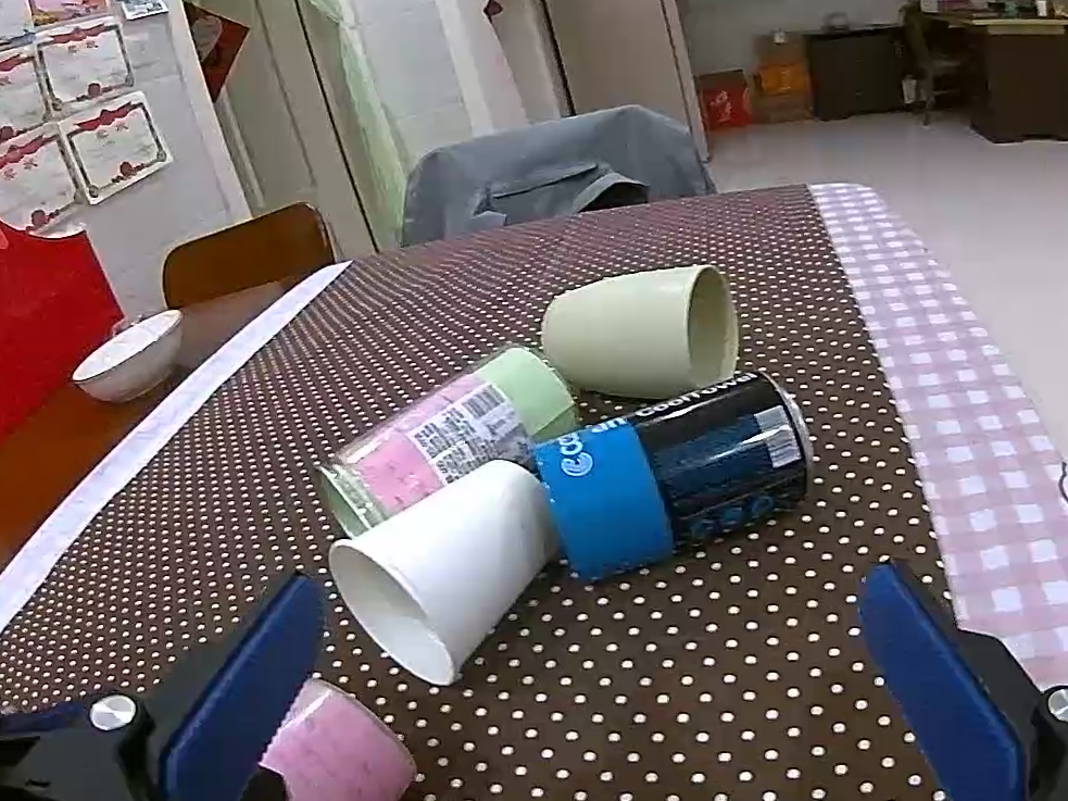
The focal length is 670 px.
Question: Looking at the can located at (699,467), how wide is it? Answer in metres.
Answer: That'd be about 0.063 metres.

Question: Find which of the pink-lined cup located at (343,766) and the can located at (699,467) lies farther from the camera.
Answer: Farther: the can

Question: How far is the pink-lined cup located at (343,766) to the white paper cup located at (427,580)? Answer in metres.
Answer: It comes to 0.078 metres.

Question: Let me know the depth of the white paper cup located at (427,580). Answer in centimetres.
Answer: Approximately 23.8 centimetres.

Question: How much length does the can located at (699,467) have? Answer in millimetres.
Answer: Roughly 111 millimetres.

